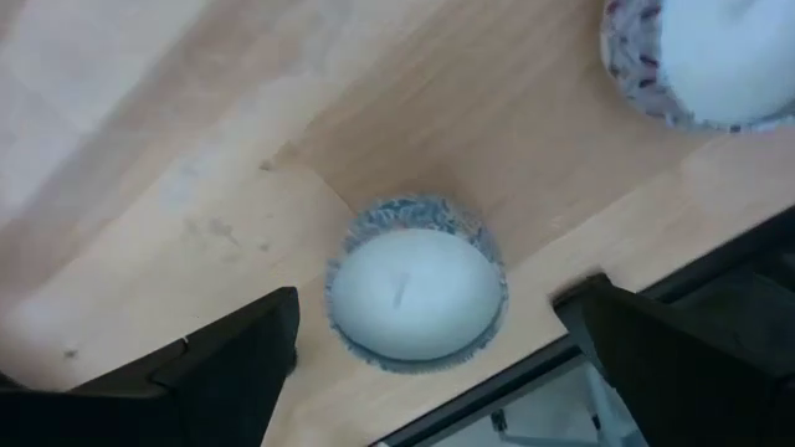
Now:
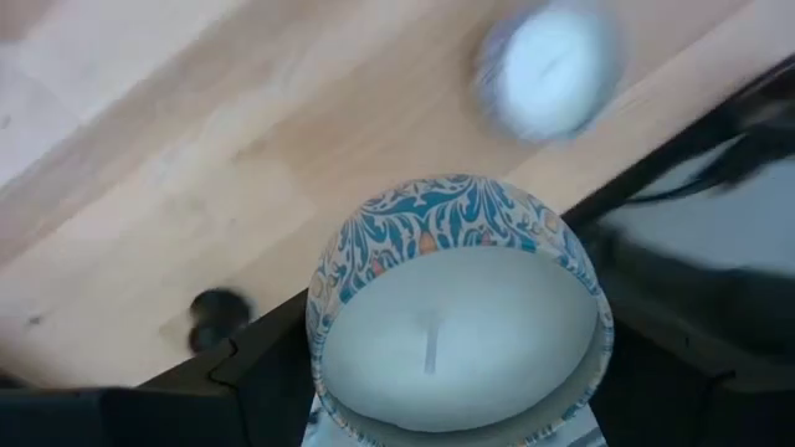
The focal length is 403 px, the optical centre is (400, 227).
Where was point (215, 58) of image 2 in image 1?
[228, 37]
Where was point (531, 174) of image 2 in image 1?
[691, 182]
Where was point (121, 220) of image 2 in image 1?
[141, 245]
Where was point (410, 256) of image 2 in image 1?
moved
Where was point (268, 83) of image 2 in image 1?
[298, 66]
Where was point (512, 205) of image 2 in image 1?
moved
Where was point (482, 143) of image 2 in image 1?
[613, 137]
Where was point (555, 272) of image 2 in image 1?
moved
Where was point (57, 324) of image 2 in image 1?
[92, 356]
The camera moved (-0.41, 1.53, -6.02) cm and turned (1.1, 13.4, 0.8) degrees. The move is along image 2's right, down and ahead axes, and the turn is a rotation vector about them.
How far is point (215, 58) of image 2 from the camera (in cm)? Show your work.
In image 1: (228, 37)
Lens distortion: small
Without the rotation = (228, 37) rotated by (-1.1, -13.4, -0.8) degrees = (101, 23)
Disparity in x = 101 − 215 = -114 px
Pixels from centre = 101 − 400 = -299 px
Depth = (focal length × move right − pixels from centre × move ahead) / disparity = (403 × (-0.41) − (-299) × (-6.02)) / (-114) = (-165.23 − 1799.98) / (-114) = -1965.21 / (-114) = 17.2 cm
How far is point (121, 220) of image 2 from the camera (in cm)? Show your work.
In image 1: (141, 245)
Lens distortion: small
Without the rotation = (141, 245) rotated by (-1.1, -13.4, -0.8) degrees = (-19, 263)
Disparity in x = -19 − 121 = -140 px
Pixels from centre = -19 − 400 = -419 px
Depth = (focal length × move right − pixels from centre × move ahead) / disparity = (403 × (-0.41) − (-419) × (-6.02)) / (-140) = (-165.23 − 2522.38) / (-140) = -2687.61 / (-140) = 19.2 cm
